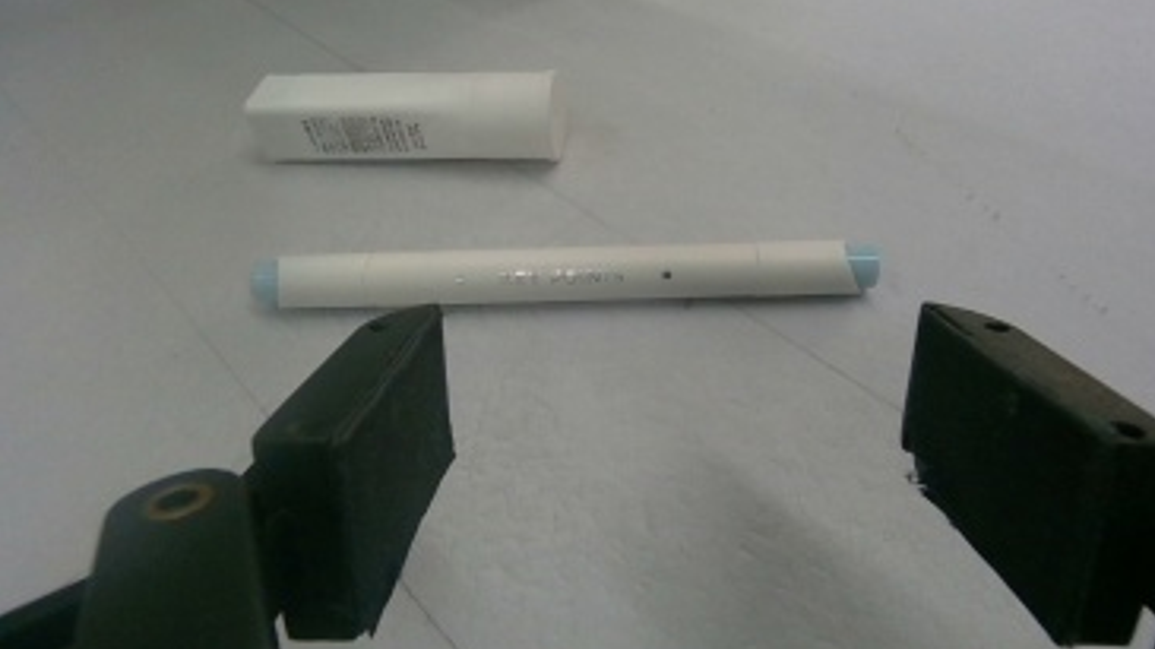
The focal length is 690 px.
**Could you tell me how long the marker is in the real world?
A. 114 cm B. 15 cm C. 57 cm D. 29 cm**
B.

**How far does the marker lie from the point of view of this shot?
A. 4 cm B. 8 cm C. 30 cm D. 16 cm**
D.

